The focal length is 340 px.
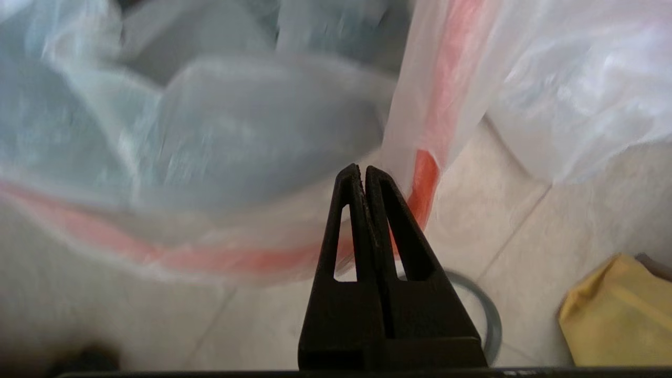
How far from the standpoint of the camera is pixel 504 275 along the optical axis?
0.508 m

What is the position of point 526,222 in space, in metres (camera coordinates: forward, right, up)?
(0.485, 0.277, -0.049)

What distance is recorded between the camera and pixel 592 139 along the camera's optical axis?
357 mm

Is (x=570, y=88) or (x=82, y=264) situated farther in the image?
(x=82, y=264)

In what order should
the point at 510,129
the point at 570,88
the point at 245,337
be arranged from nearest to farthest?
the point at 570,88, the point at 510,129, the point at 245,337

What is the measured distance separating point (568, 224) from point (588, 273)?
0.344 ft

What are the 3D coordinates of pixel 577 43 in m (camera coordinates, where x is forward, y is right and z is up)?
(0.325, 0.238, 0.143)

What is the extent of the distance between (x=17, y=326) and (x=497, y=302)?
0.666 metres

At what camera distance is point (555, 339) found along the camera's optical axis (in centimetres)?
56.0

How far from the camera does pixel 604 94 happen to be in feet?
1.089

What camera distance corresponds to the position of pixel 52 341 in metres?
0.437

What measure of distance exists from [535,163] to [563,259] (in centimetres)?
20.1

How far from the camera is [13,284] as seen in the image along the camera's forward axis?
0.409 meters

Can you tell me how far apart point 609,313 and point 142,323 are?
26.04 inches

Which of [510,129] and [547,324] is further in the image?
[547,324]

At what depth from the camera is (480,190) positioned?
1.509 ft

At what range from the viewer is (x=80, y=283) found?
422 millimetres

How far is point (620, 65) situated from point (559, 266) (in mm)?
319

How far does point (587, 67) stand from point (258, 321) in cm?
49.5

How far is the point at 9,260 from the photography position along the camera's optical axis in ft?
1.314

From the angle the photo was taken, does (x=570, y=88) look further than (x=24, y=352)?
No

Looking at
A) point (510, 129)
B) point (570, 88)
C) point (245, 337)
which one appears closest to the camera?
point (570, 88)

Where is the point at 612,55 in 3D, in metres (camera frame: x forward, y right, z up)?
(0.321, 0.269, 0.130)
